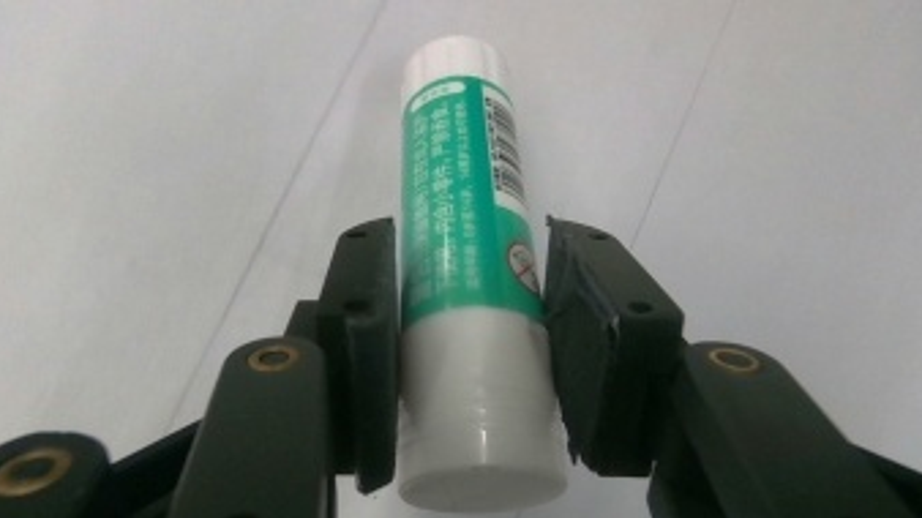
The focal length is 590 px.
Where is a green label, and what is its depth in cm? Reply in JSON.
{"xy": [467, 260], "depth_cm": 9.0}
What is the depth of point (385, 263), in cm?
9.2
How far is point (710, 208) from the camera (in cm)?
15.9
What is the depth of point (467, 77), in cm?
11.2
